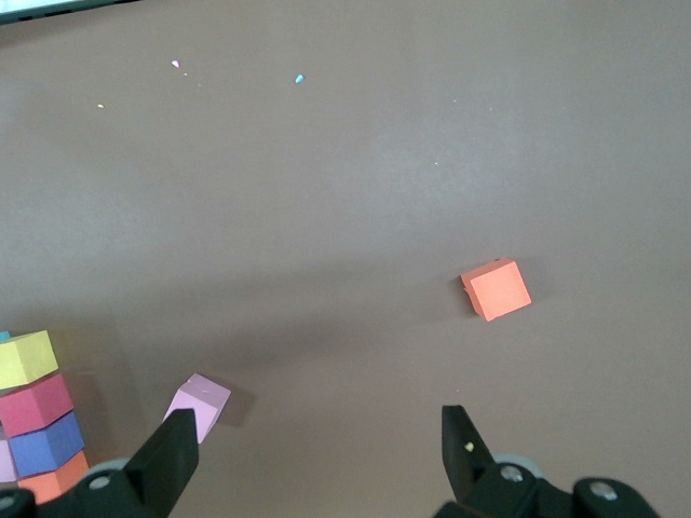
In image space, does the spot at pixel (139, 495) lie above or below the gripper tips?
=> Below
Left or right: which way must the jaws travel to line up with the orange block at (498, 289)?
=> Right
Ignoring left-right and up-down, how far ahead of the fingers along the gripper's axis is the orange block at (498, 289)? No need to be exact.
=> 36 cm
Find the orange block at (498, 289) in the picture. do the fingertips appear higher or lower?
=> Lower
